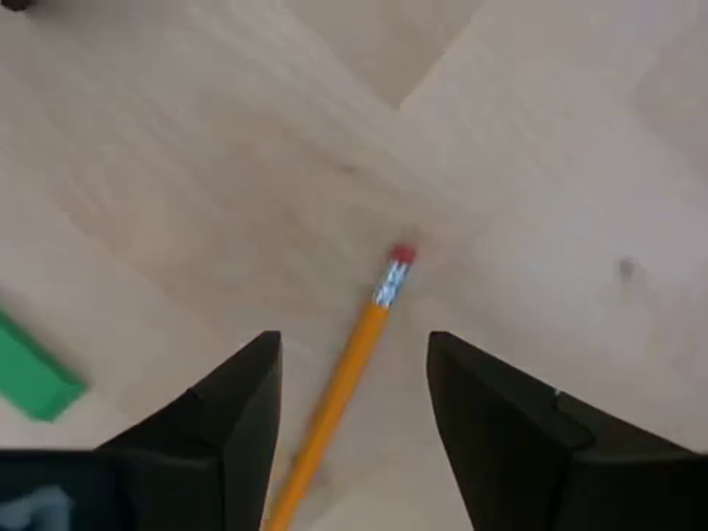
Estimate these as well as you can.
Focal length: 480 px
<question>please estimate depth for the yellow pencil
A: 164 mm
B: 78 mm</question>
<answer>A</answer>
<question>The yellow pencil, relative to the gripper: left side or right side?
A: right
B: left</question>
<answer>A</answer>
